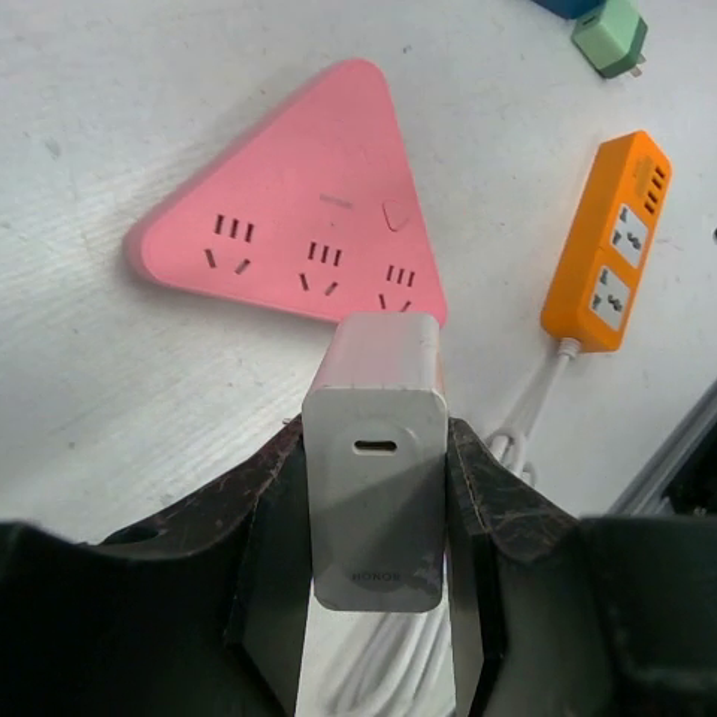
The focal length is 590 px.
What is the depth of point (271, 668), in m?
0.092
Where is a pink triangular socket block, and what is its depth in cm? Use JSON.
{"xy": [303, 223], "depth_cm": 25.4}
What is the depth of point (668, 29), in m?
0.483
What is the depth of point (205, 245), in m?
0.233
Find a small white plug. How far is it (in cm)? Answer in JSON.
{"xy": [374, 407], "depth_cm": 11.4}
